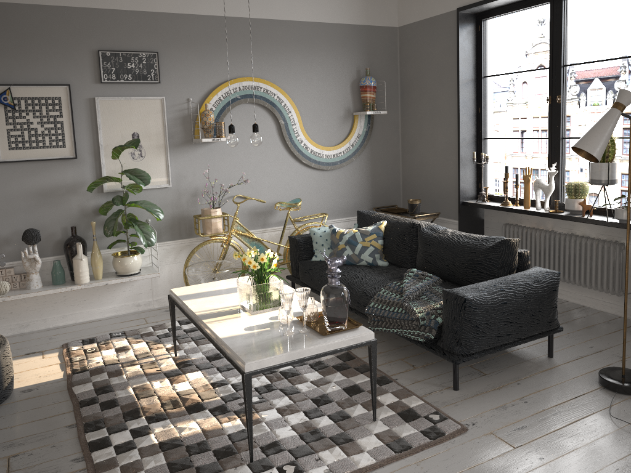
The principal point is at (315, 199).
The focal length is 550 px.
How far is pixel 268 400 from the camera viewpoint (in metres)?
3.14

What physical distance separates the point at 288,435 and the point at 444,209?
3.36m

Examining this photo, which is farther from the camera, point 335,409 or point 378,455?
point 335,409

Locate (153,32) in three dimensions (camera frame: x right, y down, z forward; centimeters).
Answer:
(-141, -146, 475)

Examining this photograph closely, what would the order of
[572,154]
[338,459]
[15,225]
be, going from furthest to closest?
[572,154], [15,225], [338,459]

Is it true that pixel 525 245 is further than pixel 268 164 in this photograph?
No

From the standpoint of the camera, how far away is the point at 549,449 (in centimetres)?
260

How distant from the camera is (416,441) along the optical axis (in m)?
2.66

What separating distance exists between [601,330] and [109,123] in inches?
166

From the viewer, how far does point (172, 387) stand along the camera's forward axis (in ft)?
11.0

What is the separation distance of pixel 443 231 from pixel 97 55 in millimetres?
3173

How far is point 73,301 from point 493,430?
3517mm

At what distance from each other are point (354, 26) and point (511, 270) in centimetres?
321

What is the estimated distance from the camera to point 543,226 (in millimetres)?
4868

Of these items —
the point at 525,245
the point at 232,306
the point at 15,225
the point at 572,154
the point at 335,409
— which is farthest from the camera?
the point at 572,154

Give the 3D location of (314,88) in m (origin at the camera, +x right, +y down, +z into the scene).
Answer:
(-0.01, -1.12, 5.54)

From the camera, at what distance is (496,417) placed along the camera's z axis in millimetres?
2885

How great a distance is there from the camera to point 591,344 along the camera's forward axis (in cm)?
377

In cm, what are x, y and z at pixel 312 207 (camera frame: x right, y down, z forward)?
(-4, 8, 566)

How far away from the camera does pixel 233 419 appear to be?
2940 millimetres

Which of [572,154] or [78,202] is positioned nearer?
[78,202]

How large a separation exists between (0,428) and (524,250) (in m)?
3.35

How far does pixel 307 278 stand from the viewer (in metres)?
4.63
